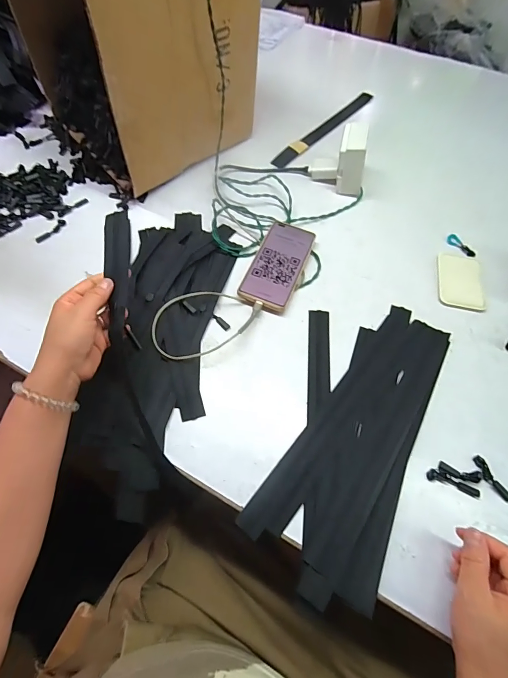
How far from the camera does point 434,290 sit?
1.844 feet

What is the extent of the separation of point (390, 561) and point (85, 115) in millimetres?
818

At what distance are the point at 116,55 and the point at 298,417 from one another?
1.707ft

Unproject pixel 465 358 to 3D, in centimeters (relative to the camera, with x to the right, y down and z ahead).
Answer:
(29.1, 2.7, 50.6)

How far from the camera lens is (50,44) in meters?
0.586

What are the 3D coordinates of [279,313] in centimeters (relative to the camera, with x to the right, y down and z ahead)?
(3.7, -3.7, 52.8)

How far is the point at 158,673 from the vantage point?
0.336m

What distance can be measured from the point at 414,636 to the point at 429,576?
109mm

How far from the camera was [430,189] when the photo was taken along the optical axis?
2.289 feet

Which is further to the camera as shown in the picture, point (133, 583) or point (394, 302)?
point (394, 302)

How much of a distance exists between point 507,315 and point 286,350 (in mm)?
331

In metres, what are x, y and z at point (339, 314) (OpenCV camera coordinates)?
(0.126, -0.036, 0.536)

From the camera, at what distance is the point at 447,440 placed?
1.486 ft

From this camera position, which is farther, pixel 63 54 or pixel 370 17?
pixel 370 17

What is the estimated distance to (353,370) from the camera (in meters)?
0.494

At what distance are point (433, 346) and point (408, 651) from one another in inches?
14.44

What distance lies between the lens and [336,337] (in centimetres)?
51.6

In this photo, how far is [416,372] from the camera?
492 millimetres

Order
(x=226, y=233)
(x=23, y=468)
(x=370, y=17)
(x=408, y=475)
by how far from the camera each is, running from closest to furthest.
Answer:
(x=23, y=468) → (x=408, y=475) → (x=226, y=233) → (x=370, y=17)

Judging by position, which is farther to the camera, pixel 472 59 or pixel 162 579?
pixel 472 59

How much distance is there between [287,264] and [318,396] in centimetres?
21.2

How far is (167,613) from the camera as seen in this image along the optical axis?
424 millimetres

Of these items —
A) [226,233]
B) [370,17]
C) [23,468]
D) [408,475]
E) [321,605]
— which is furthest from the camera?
[370,17]
